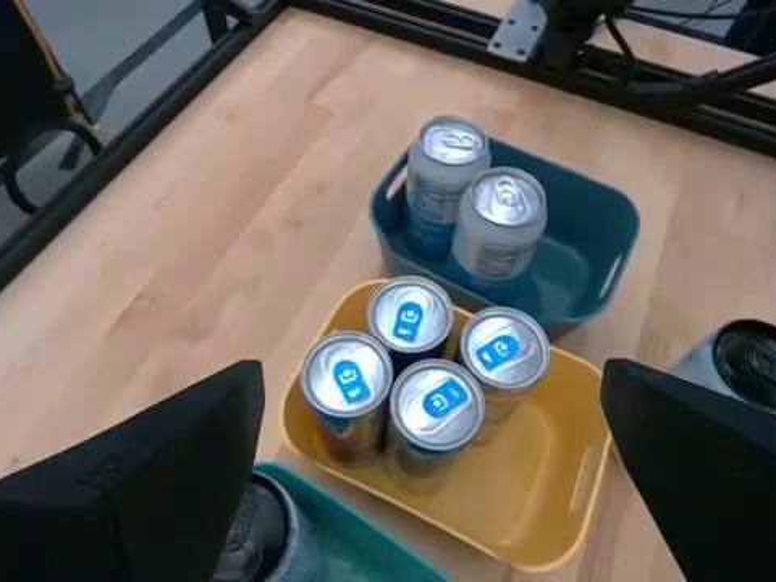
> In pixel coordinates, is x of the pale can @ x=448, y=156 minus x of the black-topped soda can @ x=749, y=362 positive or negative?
negative
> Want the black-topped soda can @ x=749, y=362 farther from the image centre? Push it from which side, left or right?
left
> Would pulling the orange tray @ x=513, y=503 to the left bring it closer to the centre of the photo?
yes
